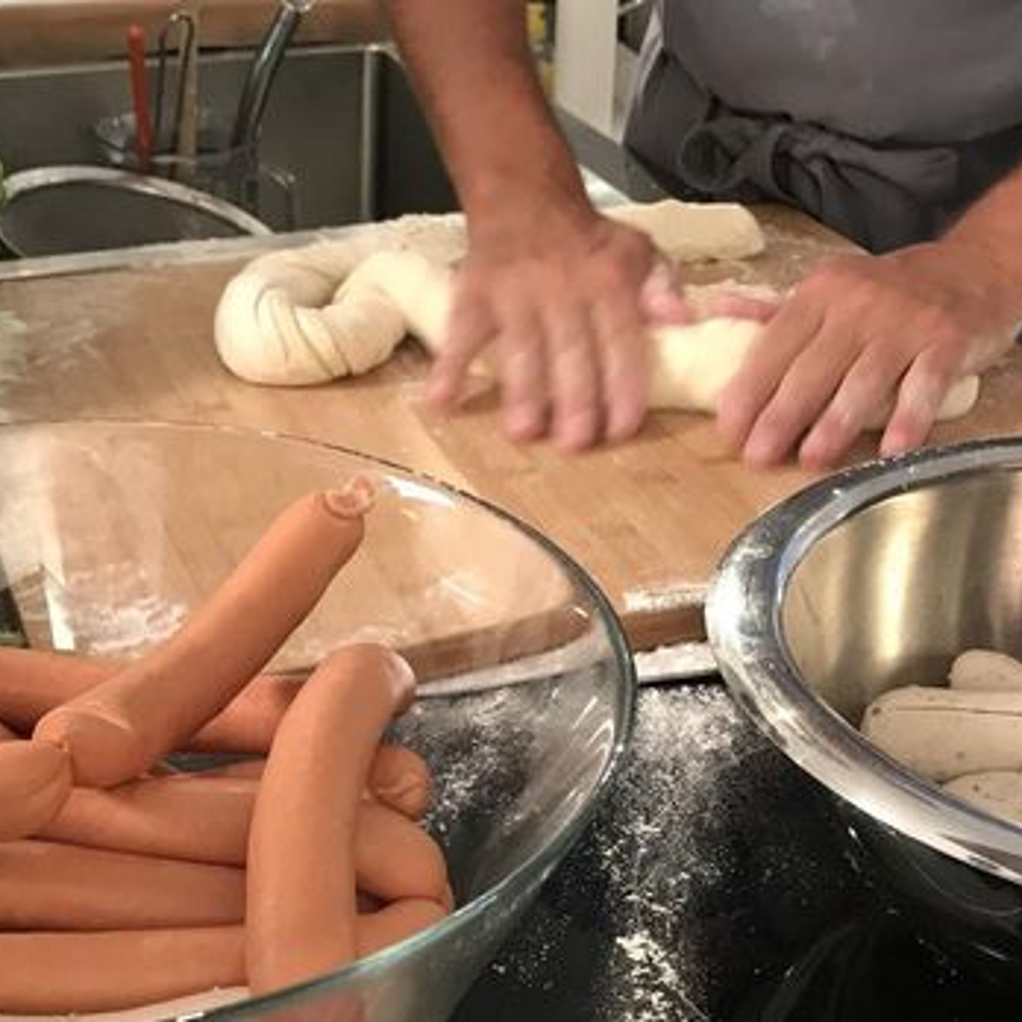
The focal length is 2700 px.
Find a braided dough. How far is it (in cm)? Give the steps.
Position in the image: (415, 303)
Edges: (221, 303), (973, 380)
Size in the image = √((973 - 221)² + (380 - 303)²) = 756 px
True size ≈ 32.1 cm
Distance from the camera = focal length × true size / size in the image = 2700 × 32.1 / 756 = 114.6 cm
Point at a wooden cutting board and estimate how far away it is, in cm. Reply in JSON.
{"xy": [374, 412], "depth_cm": 112.4}
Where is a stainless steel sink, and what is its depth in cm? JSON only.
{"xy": [303, 130], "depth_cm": 175.2}
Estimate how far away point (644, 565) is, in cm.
101.3
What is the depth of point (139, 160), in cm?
164.6
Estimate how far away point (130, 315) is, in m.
1.203
